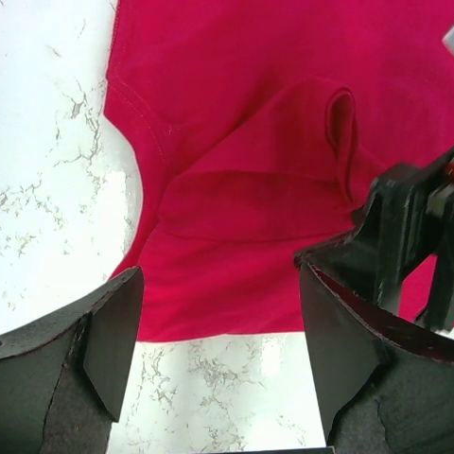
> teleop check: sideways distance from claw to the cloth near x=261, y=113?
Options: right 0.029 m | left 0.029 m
right 0.029 m
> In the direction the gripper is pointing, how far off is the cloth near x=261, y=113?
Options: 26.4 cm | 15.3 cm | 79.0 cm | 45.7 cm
15.3 cm
